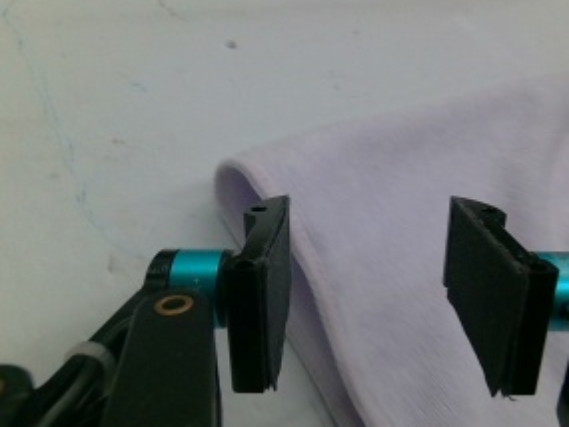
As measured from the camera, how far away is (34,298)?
134mm

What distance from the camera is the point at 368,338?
145 millimetres

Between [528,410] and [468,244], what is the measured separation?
0.091 metres

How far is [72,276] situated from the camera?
140 millimetres

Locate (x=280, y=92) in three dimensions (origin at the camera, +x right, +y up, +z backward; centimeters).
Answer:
(-0.1, 6.0, -21.5)

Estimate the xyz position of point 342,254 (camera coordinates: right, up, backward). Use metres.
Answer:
(0.022, -0.015, -0.159)

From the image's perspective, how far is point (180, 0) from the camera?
244 millimetres

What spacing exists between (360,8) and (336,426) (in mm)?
259

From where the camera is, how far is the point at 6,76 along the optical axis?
18.3cm

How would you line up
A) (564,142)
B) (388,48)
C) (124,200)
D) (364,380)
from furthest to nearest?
(388,48) → (564,142) → (124,200) → (364,380)

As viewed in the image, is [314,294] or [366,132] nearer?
[314,294]

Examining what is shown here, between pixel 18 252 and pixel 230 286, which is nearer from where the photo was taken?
pixel 230 286

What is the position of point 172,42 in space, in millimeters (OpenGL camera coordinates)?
(-55, 84, -220)

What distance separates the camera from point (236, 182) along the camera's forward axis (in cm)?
15.9

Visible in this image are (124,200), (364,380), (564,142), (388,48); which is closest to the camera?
(364,380)

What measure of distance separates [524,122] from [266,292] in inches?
8.39

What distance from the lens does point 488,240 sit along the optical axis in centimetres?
8.0

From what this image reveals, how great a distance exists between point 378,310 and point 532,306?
0.287 ft

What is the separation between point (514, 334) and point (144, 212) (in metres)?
0.126

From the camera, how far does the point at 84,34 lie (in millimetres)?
209

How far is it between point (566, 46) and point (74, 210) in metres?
0.378

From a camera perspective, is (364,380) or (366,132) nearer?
(364,380)

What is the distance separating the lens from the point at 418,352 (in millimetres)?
146
